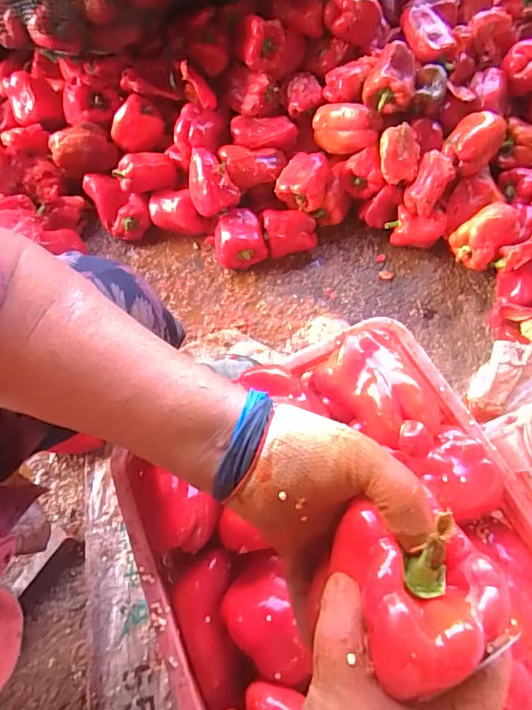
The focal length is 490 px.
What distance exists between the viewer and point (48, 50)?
794 millimetres

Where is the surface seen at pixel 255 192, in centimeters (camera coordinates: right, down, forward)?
(-2.0, -31.3, 89.5)

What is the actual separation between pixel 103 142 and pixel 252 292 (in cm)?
39.1

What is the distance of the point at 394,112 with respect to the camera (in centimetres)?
86.0

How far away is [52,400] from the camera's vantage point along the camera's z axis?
30.2 centimetres

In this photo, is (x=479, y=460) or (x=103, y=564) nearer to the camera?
(x=479, y=460)

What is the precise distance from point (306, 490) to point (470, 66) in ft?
3.242

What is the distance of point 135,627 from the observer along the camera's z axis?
709mm

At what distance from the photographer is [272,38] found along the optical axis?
842mm

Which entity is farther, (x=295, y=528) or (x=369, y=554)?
(x=295, y=528)

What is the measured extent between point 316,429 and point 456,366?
61.7 centimetres

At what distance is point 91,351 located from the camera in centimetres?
29.2

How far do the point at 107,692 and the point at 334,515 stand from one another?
21.87 inches

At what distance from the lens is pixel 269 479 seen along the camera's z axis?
29.7 cm

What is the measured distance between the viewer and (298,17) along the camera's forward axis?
87.6cm

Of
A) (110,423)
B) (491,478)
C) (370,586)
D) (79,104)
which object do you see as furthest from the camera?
(79,104)

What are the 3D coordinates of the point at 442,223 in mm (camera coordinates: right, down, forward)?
(321, -242, 860)

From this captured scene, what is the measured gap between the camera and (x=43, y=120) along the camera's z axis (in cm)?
91.9

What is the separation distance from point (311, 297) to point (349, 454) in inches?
24.70

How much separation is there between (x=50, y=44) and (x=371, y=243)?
673 millimetres

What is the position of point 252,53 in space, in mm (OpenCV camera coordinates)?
(-25, -561, 838)

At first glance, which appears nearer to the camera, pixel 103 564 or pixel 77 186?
pixel 103 564

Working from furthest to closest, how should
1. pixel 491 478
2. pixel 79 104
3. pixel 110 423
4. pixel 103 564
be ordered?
1. pixel 79 104
2. pixel 103 564
3. pixel 491 478
4. pixel 110 423
